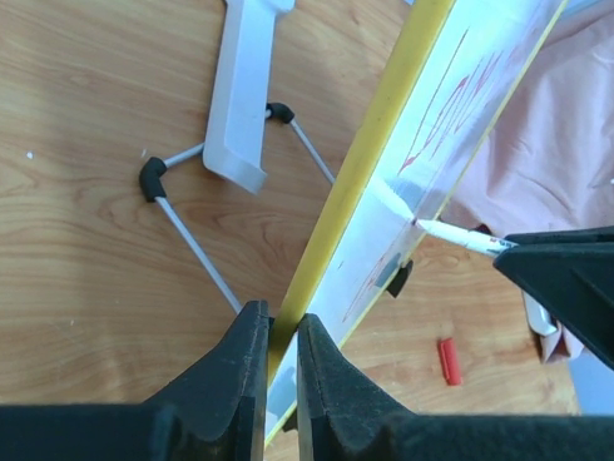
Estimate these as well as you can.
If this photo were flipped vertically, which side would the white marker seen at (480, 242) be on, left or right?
Right
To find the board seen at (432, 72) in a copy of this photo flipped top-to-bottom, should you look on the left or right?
Right
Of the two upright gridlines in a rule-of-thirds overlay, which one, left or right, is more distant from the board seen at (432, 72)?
Left
